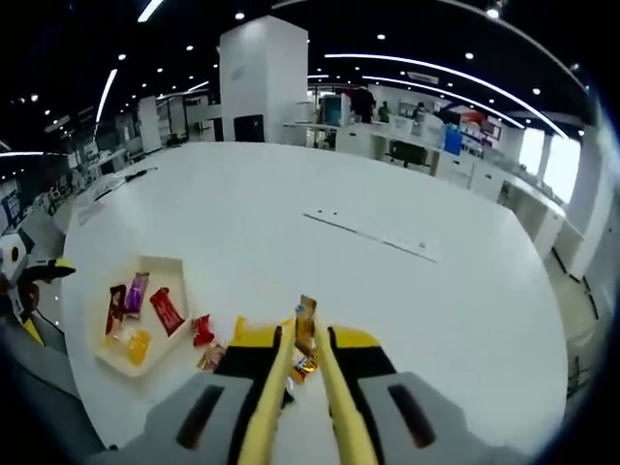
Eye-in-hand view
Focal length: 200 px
Prompt: Is the point at [191, 139] or is the point at [304, 84] the farther one from the camera?
Response: the point at [191, 139]

Prompt: Is the point at [267, 342] less than 0.5 feet out from the lens?
Response: yes

Prompt: Quick one: the point at [311, 71] or the point at [308, 208], which is farther out from the camera?
Response: the point at [311, 71]

Prompt: From the point at [304, 84], how far is the point at [320, 74], in feet?
Response: 12.0 feet

Prompt: Would you say the point at [233, 159] sits under 4.5 feet away from the camera?
Response: yes

Prompt: How far off is the point at [320, 74] from whoever took this picture, in feet?
Response: 16.4 feet

